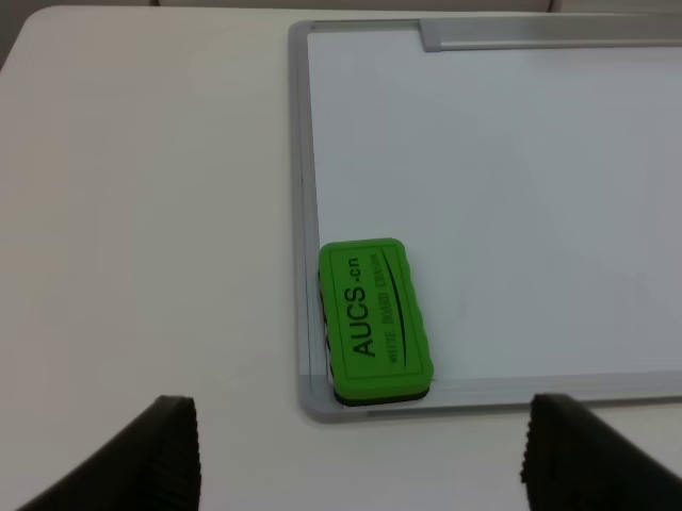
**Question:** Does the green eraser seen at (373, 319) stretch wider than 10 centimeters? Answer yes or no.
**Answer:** No.

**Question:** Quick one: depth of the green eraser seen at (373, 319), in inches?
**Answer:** 15.4 inches.

